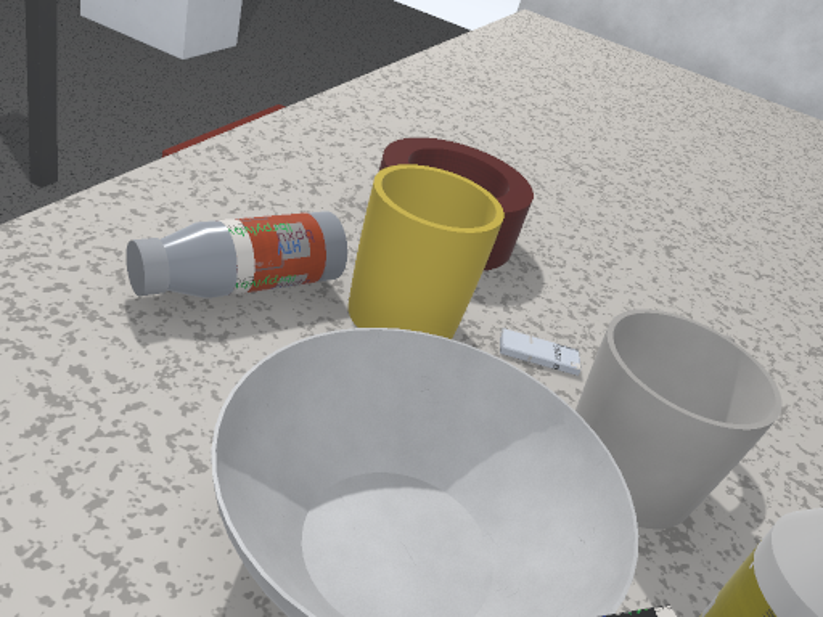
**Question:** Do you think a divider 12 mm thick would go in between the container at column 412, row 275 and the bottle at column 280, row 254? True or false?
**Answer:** False

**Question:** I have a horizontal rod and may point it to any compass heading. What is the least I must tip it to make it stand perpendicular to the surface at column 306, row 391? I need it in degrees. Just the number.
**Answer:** 34

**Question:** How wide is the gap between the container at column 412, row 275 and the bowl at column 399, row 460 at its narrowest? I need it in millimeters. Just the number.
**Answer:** 54

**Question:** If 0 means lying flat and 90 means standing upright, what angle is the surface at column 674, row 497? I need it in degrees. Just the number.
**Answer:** 84

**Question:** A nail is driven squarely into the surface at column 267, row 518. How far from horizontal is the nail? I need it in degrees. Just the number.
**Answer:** 46

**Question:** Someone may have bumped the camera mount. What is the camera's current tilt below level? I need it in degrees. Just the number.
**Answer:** 33

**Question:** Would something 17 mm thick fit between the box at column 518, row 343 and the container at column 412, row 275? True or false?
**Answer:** True

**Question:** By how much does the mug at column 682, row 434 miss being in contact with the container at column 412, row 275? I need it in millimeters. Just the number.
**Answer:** 79

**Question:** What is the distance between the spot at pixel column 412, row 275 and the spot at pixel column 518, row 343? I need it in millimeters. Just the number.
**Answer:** 95

